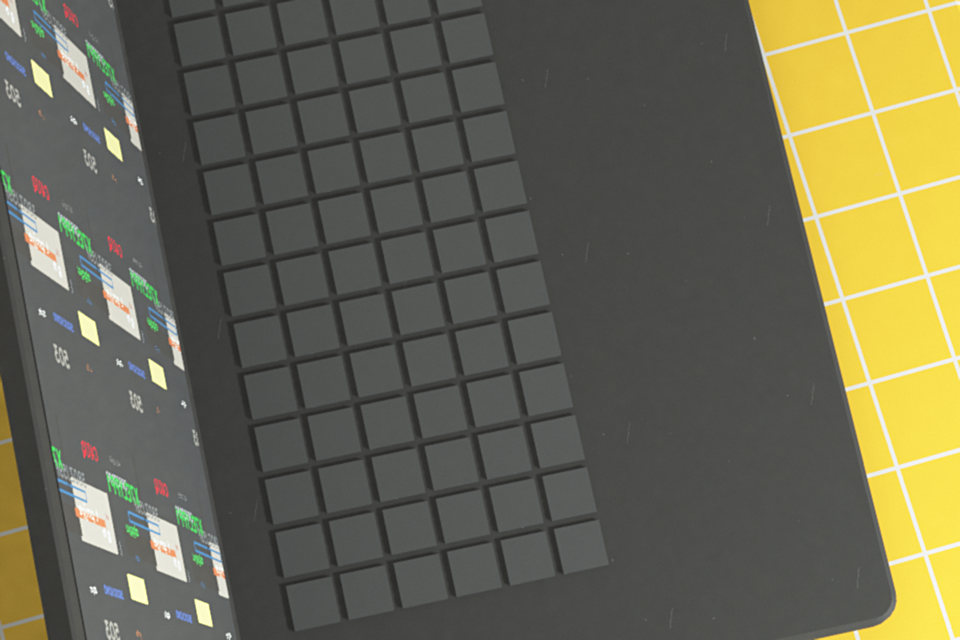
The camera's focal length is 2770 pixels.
I'd like the distance from the camera to the laptop at (419, 326). Report lengths in m.
Answer: 0.978 meters
What's the z-distance of the surface at (527, 152) from the camera, in m?
Answer: 0.994 meters
Is the separation between the surface at (20, 564) and the camera under 0.55 meters? Reply YES or NO.
Answer: NO
Camera distance of the surface at (305, 132), in m?
Answer: 0.994 meters
How far does the surface at (923, 352) lie from the point of view of this shot, in m?
Answer: 0.991 meters
